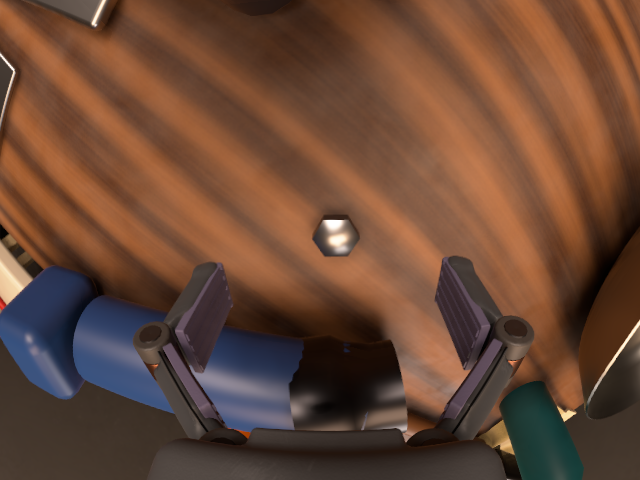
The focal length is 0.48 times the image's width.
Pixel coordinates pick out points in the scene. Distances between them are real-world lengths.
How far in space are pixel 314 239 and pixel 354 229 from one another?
0.026 m

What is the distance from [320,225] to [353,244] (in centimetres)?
2.4

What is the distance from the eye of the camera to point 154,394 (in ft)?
0.568

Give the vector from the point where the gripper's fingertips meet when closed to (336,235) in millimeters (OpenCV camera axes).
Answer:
(4, -21, 49)

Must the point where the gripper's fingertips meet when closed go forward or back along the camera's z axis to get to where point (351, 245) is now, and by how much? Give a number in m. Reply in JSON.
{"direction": "forward", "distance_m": 0.055}

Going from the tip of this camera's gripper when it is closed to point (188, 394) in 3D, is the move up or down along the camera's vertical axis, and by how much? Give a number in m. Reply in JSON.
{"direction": "down", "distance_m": 0.024}

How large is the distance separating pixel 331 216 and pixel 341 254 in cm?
2.5

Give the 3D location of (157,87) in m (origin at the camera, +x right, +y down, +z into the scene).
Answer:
(-0.100, -0.093, 0.154)

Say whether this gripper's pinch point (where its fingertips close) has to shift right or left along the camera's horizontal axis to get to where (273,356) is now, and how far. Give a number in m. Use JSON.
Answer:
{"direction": "left", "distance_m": 0.037}

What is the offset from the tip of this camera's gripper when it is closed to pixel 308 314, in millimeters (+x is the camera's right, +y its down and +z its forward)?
(-14, 39, 98)

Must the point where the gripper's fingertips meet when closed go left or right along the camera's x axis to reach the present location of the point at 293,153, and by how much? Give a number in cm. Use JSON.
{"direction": "left", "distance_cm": 2.1}

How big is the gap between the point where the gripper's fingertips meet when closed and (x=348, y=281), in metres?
0.084

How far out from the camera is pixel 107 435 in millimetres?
1305

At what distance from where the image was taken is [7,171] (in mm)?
178

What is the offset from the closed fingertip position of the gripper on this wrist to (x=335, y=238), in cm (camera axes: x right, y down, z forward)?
(0.4, -2.0, 5.1)

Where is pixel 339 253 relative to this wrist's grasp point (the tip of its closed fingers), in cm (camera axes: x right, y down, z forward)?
(0.7, -1.0, 5.7)

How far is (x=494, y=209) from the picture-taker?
0.607ft

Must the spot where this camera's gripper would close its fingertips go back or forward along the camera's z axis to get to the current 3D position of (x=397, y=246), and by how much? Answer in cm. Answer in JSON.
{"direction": "forward", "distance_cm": 6.7}

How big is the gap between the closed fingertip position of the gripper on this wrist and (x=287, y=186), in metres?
0.075

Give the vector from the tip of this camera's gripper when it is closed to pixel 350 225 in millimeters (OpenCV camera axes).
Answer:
(13, -28, 51)
